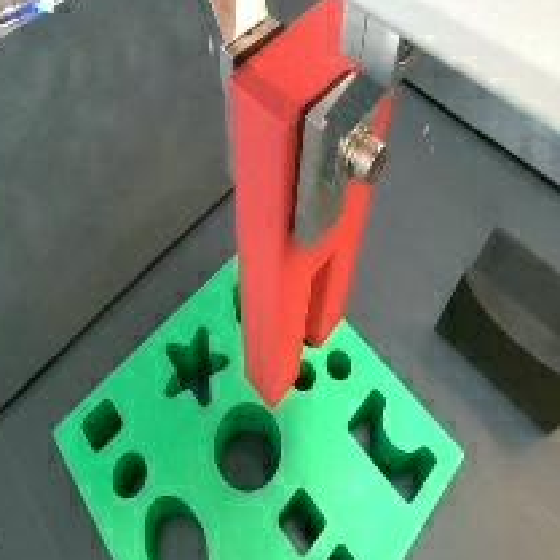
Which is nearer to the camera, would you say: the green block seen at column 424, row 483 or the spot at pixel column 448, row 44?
The spot at pixel column 448, row 44 is in front.

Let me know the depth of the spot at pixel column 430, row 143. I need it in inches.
Around 21.8 inches.

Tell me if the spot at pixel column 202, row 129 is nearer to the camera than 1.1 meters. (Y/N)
Y

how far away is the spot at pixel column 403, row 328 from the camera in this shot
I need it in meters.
The spot at pixel column 403, row 328 sits about 0.433 meters away.

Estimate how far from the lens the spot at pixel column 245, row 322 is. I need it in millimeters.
The camera is 202 millimeters from the spot at pixel column 245, row 322.

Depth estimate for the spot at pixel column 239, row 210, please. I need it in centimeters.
Roughly 15.4 centimeters from the viewpoint.

